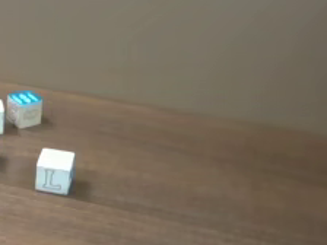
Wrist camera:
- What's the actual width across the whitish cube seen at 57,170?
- Around 0.033 meters.
